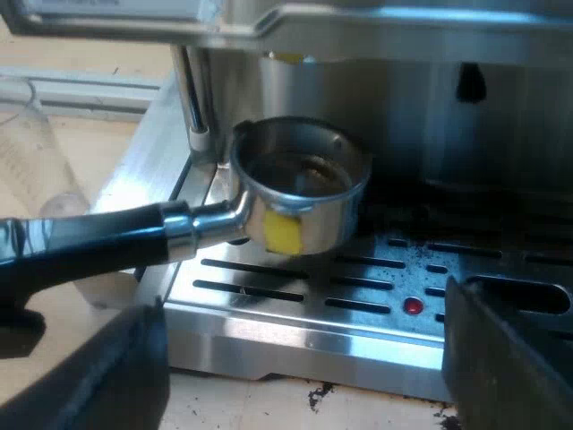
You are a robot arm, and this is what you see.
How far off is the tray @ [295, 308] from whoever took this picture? Around 31.0 centimetres.
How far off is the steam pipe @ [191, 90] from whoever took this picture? Around 33.6 centimetres.
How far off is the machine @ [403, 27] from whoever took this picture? Around 16.6 centimetres.
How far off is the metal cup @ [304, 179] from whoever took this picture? Around 26.9 centimetres.
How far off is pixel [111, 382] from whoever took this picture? Around 8.2 centimetres.
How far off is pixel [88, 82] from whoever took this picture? Around 50.9 centimetres.
